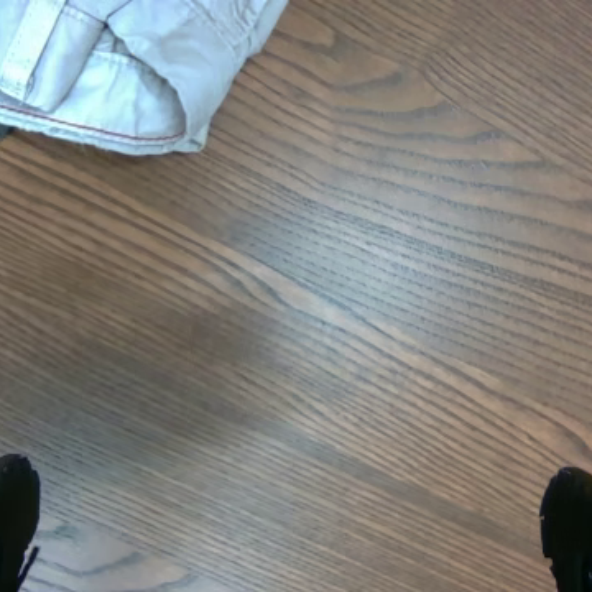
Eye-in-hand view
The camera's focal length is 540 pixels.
What's the along-axis gap between the gripper tips and the garment seen at (104,73)? Tell me briefly.
Answer:
159 mm or so.
What vertical correction in the tool frame aligns the tool tip with the garment seen at (104,73)? Tell me briefly.
Answer:
A correction of 59 mm up.
how far left or right do the fingers have to go to be in line with the garment seen at (104,73)
Answer in a sentence.
Answer:
My estimate is 76 mm to the left.
